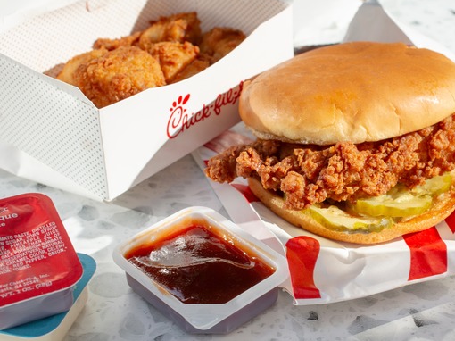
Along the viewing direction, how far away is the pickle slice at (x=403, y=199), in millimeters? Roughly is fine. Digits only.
533

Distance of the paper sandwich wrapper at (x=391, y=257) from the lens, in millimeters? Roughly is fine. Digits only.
509

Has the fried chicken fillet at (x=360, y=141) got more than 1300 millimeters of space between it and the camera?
no

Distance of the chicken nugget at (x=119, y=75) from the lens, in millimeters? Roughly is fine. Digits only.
583

